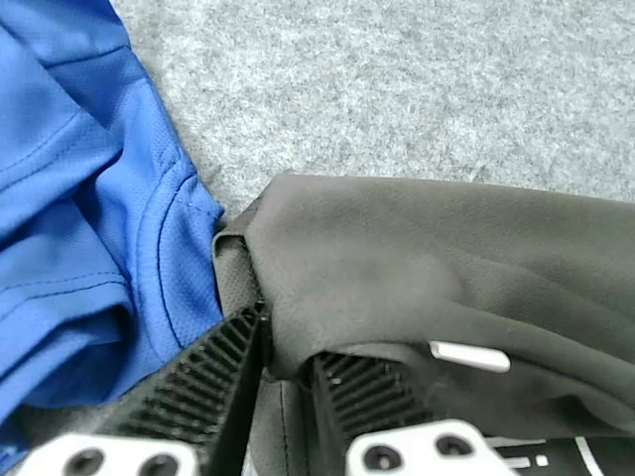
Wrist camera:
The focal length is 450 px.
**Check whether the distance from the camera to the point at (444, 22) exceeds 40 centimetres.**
no

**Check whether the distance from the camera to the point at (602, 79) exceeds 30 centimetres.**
no

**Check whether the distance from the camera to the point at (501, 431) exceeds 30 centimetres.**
no

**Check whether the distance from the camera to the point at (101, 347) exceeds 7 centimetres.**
yes

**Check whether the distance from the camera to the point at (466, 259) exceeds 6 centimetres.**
yes

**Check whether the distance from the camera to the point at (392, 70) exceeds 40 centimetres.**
no

